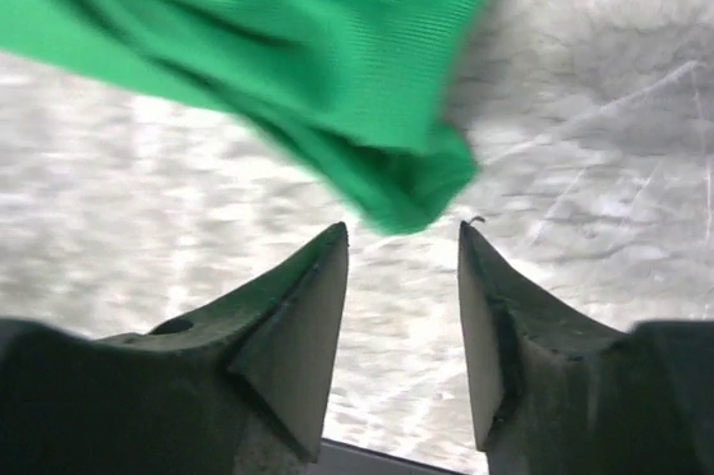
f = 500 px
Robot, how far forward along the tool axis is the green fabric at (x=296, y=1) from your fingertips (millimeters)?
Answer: Roughly 76 millimeters.
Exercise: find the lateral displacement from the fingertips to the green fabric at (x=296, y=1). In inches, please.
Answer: Left 1.5 inches.
